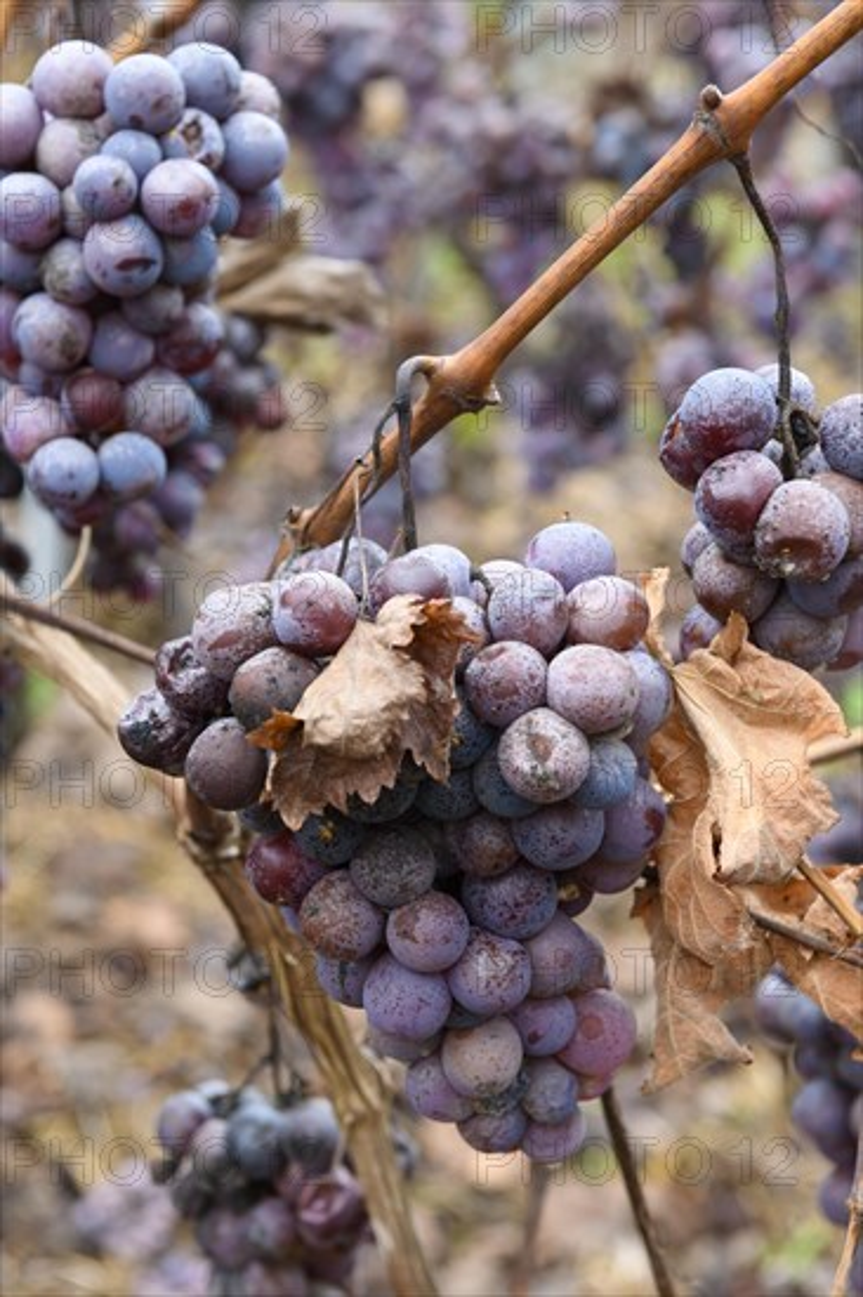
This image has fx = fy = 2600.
Judge whether the single round grape near x=736, y=498 lies more than 0.2 metres away from the camera.
(A) No
(B) Yes
=> (B) Yes
What is the distance between the camera and the dead leaf on vine near x=373, y=710?
(A) 0.383 metres
(B) 0.235 metres
=> (A) 0.383 metres
Tell me how far into the scene the grape bunch hanging near x=460, y=838 sits, measured from the camera.
(A) 0.413 metres
(B) 0.276 metres
=> (A) 0.413 metres
